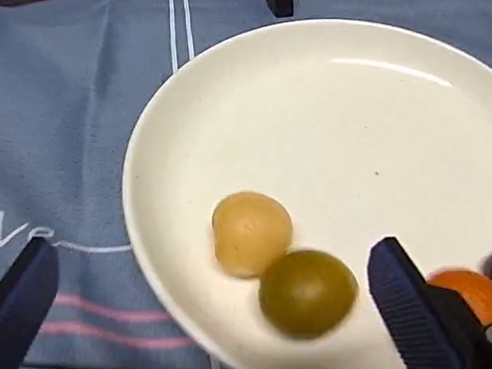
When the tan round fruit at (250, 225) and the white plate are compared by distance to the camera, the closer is the tan round fruit.
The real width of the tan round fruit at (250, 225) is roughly 34 mm.
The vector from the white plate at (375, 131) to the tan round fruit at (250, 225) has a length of 123 mm.
